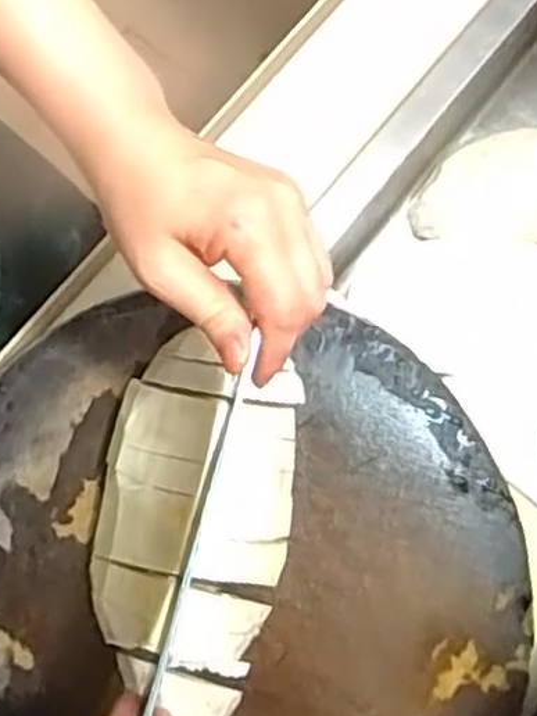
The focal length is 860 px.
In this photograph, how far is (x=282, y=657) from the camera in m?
0.491

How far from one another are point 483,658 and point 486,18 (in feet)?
1.304

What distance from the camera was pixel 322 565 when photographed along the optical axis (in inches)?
19.42

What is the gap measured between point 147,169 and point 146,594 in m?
0.220

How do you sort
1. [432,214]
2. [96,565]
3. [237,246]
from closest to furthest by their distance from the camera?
[237,246], [96,565], [432,214]

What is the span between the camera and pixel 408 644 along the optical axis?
1.620 feet

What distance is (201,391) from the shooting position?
45.6cm

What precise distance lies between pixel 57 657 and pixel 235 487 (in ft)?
0.447

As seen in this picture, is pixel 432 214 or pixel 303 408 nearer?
pixel 303 408

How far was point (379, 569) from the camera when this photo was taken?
495mm

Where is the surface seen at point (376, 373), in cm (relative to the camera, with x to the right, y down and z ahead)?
(6.1, 0.7, 50.4)

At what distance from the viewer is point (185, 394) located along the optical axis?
1.503 ft

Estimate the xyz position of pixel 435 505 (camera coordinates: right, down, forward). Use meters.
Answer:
(0.091, 0.079, 0.499)

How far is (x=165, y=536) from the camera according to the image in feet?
1.456

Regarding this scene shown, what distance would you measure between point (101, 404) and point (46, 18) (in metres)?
0.234

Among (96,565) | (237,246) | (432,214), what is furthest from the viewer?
(432,214)

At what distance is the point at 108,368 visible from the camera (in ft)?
1.644

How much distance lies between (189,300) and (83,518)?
0.641 feet

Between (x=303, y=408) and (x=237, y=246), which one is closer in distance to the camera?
(x=237, y=246)

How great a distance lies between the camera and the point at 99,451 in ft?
1.624

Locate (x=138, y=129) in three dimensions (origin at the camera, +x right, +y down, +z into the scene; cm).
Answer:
(-5.4, -9.5, 34.4)

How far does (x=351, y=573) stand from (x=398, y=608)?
31mm
